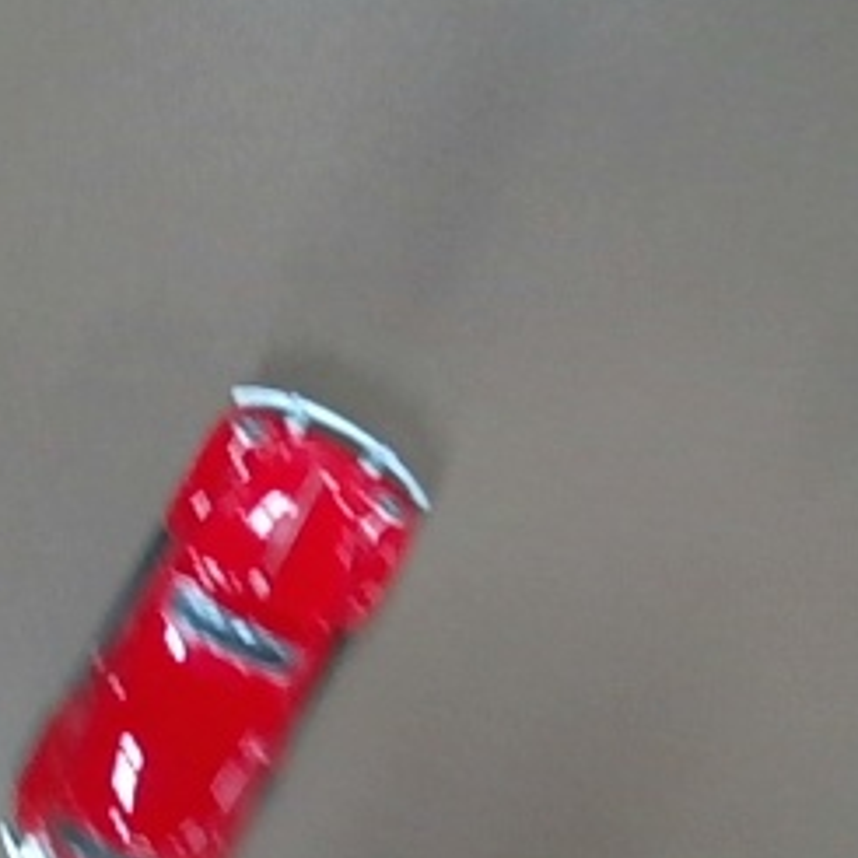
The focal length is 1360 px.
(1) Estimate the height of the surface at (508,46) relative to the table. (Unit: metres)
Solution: 0.000 metres
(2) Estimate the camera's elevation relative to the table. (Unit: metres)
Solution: 0.274 metres
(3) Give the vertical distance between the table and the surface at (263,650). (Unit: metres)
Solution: 0.021 metres
